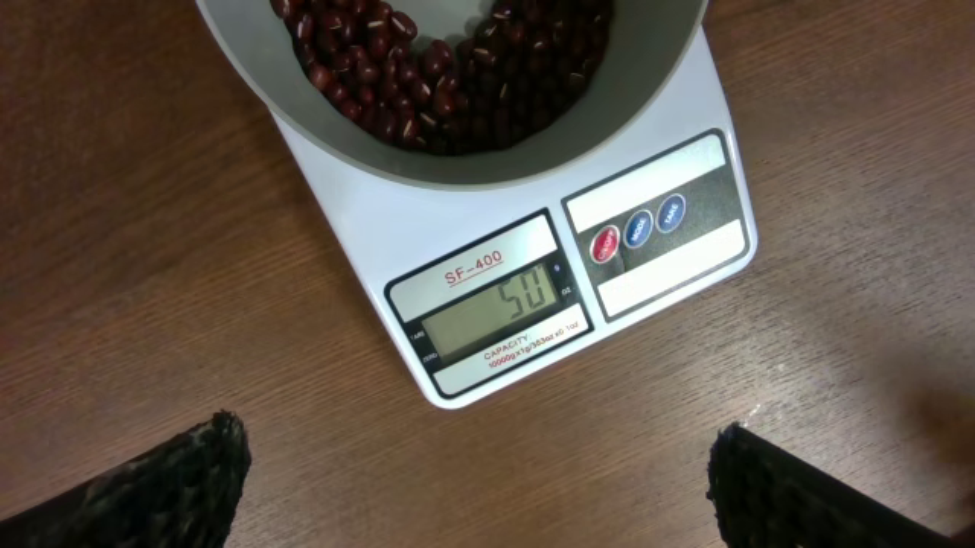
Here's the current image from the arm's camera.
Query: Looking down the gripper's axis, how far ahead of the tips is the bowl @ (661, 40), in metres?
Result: Approximately 0.082 metres.
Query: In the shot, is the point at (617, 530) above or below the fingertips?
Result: The point at (617, 530) appears below the fingertips in the shot.
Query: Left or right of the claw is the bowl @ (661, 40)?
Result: Going by the photo, right.
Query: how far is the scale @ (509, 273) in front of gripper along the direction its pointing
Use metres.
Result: Around 0.100 metres to go.
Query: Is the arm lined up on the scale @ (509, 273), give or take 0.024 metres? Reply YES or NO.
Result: YES
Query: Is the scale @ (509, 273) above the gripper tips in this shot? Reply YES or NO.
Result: YES.
